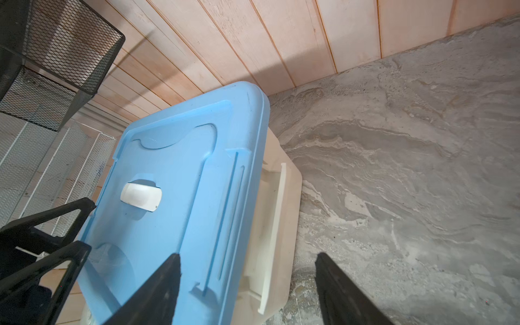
Q1. Required end-effector translation to the blue lid @ <190, 150>?
A1. Left: 0.055 meters, then up: 0.012 meters, then forward: 0.107 meters.

